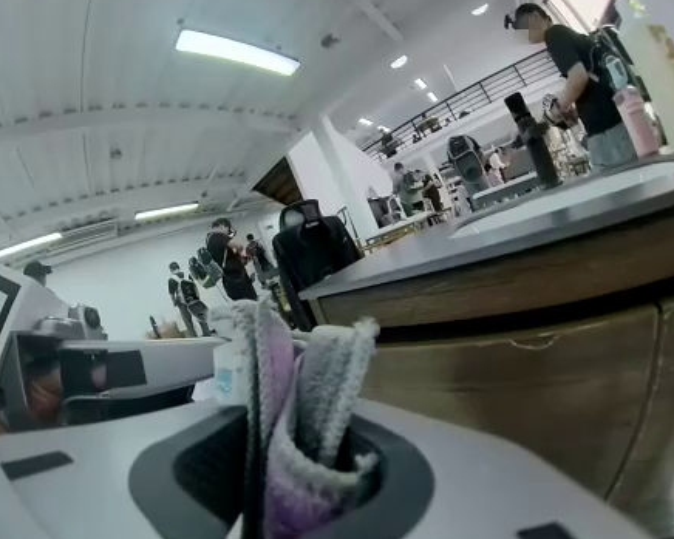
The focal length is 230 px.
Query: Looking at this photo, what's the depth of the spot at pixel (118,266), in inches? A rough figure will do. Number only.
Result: 117
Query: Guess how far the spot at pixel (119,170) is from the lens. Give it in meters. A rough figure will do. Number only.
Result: 2.13
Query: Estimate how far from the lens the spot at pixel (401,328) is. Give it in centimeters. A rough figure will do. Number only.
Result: 28
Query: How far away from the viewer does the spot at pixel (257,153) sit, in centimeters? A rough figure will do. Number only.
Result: 372
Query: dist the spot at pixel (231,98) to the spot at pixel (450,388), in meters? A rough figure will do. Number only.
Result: 3.15
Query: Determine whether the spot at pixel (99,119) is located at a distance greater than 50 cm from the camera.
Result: Yes.
